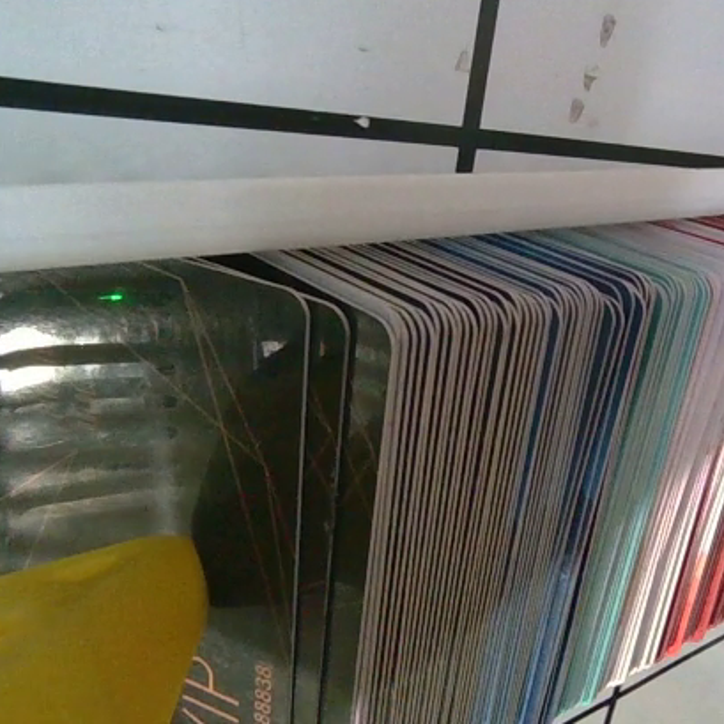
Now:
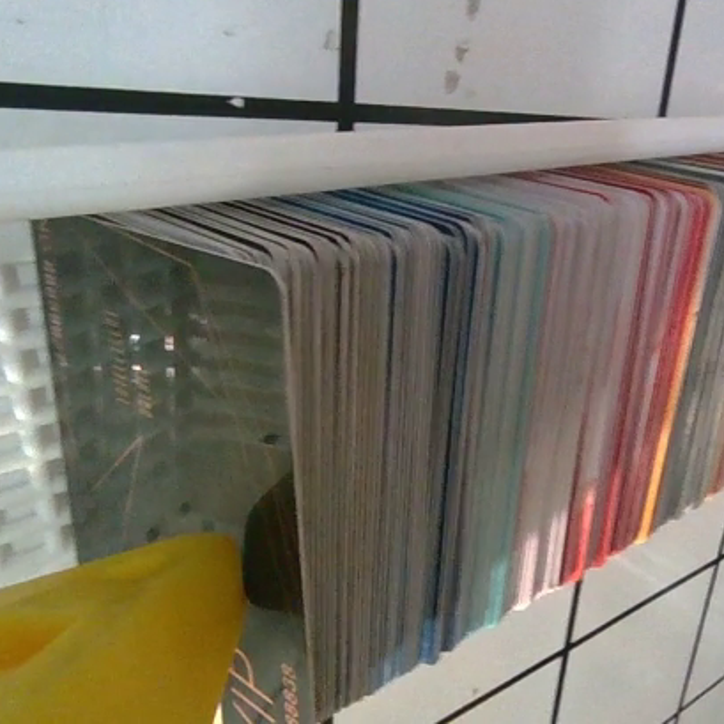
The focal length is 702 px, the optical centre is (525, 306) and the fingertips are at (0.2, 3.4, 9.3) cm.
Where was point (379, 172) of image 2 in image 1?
[534, 217]
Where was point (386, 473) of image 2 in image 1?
[512, 550]
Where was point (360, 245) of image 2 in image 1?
[522, 304]
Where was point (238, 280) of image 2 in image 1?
[395, 342]
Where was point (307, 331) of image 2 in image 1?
[458, 395]
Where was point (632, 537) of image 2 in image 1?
out of view
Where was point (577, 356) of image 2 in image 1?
[711, 423]
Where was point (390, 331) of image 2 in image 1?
[540, 397]
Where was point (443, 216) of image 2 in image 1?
[602, 273]
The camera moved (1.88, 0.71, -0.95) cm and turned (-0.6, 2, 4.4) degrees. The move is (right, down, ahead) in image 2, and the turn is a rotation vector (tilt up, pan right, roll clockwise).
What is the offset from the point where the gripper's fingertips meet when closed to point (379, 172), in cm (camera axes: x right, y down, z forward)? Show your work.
Same point in image 1: (534, 217)
Lens distortion: small
Corrected for the turn = (534, 217) rotated by (0.6, -2, -4.4) degrees = (502, 210)
Shift in x = 502 - 379 = 123 px
Pixels from centre = 502 - 525 = -23 px
Depth = (focal length × move right - pixels from centre × move ahead) / shift = (702 × 1.88 - (-23) × (-0.95)) / 123 = (1319.76 - 21.85) / 123 = 1297.91 / 123 = 10.6 cm
Right of the camera = (x - centre x) × depth / focal length = (379 - 525) × 10.6 / 702 = -2.2 cm
Down from the camera = (y - centre y) × depth / focal length = (172 - 306) × 10.6 / 702 = -2.0 cm
From the fingertips = (right, down, depth) - fingertips = (-2.2, -2.0, 10.6) - (0.2, 3.4, 9.3) = (-2.4, -5.4, 1.3) cm
Between the fingers? no
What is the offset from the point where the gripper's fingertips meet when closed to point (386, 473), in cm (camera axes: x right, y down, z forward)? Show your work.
Same point in image 1: (512, 550)
Lens distortion: small
Corrected for the turn = (512, 550) rotated by (0.6, -2, -4.4) degrees = (506, 543)
Shift in x = 506 - 386 = 120 px
Pixels from centre = 506 - 525 = -19 px
Depth = (focal length × move right - pixels from centre × move ahead) / shift = (702 × 1.88 - (-19) × (-0.95)) / 120 = (1319.76 - 18.05) / 120 = 1301.71 / 120 = 10.8 cm
Right of the camera = (x - centre x) × depth / focal length = (386 - 525) × 10.8 / 702 = -2.1 cm
Down from the camera = (y - centre y) × depth / focal length = (473 - 306) × 10.8 / 702 = 2.6 cm
From the fingertips = (right, down, depth) - fingertips = (-2.1, 2.6, 10.8) - (0.2, 3.4, 9.3) = (-2.3, -0.8, 1.5) cm
Between the fingers? no
